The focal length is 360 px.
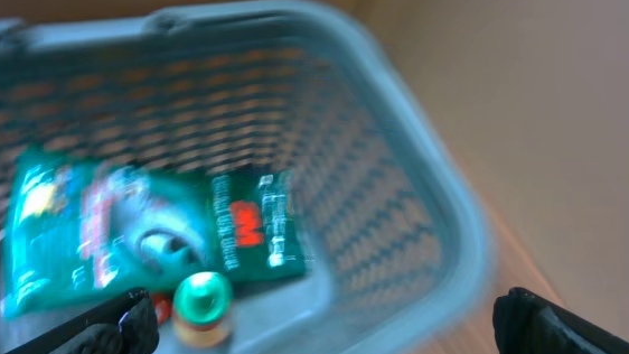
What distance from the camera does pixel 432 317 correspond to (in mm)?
236

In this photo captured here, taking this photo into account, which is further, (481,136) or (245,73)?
(481,136)

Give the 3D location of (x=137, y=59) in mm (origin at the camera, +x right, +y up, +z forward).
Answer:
(-145, 96, 303)

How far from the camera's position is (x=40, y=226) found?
1.026 ft

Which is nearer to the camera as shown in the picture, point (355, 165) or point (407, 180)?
point (407, 180)

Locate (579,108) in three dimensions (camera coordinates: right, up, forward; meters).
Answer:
(0.358, 0.093, 0.471)

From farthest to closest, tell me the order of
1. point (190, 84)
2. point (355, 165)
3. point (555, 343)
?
1. point (355, 165)
2. point (190, 84)
3. point (555, 343)

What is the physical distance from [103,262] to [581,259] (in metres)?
0.636

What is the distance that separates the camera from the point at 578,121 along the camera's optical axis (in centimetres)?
47.8

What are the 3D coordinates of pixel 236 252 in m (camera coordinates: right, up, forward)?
(-0.088, -0.086, 0.417)

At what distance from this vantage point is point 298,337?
42.0 centimetres

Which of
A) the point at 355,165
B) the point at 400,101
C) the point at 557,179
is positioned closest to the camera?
the point at 400,101

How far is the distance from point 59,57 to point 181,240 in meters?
0.193

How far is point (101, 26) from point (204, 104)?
0.114 meters

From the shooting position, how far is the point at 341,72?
34.9cm

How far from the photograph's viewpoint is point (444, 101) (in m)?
0.675

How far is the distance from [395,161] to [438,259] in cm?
9.1

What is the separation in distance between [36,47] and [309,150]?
27.1 cm

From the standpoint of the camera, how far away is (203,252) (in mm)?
389

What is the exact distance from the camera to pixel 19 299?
0.285m

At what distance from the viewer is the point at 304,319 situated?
17.37 inches

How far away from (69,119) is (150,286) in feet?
0.535

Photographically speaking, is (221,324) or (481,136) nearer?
(221,324)
